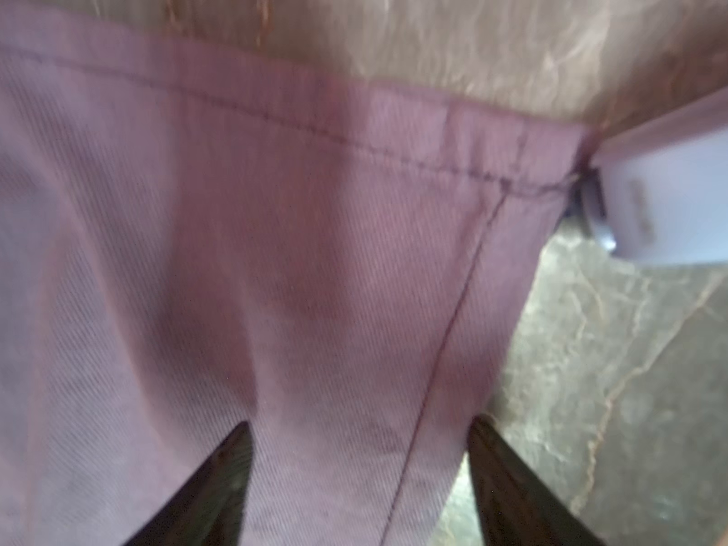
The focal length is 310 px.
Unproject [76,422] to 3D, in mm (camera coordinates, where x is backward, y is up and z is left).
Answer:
(-114, -52, 108)

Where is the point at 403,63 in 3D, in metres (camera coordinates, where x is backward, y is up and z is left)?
(-0.074, 0.048, -0.010)

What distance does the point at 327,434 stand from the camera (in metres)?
0.105

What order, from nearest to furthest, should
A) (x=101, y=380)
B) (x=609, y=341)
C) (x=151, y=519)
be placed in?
(x=151, y=519)
(x=609, y=341)
(x=101, y=380)

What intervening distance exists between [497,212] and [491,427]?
0.187ft

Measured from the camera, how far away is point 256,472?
114mm

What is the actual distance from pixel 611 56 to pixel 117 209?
137 millimetres

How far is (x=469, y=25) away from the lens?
70 millimetres

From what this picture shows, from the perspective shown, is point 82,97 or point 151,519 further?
point 82,97

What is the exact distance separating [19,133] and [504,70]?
14.0cm

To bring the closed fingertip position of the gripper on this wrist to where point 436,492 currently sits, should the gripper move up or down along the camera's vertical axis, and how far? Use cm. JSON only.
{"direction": "down", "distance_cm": 2.0}

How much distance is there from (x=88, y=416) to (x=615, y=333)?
17.5 centimetres

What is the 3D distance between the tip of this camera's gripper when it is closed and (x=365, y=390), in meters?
0.014

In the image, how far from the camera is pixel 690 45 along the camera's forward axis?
65 millimetres

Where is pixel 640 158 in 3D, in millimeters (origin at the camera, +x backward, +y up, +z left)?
(-52, 18, -46)

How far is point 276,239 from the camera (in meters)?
0.090

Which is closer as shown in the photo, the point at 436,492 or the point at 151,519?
the point at 151,519

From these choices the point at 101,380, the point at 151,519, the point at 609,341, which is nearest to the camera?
the point at 151,519

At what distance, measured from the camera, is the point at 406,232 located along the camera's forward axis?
8.2cm

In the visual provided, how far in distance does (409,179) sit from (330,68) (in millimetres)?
33

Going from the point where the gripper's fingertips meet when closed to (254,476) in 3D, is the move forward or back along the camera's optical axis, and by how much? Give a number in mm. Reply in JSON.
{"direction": "forward", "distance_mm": 19}

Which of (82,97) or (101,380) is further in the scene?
(101,380)

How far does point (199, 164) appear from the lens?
0.087m

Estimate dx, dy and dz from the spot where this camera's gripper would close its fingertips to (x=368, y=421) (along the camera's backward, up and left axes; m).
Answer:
(-0.006, 0.003, -0.005)

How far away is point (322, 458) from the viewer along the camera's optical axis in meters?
0.108

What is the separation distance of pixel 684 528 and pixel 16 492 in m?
0.244

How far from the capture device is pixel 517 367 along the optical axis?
9.0 centimetres
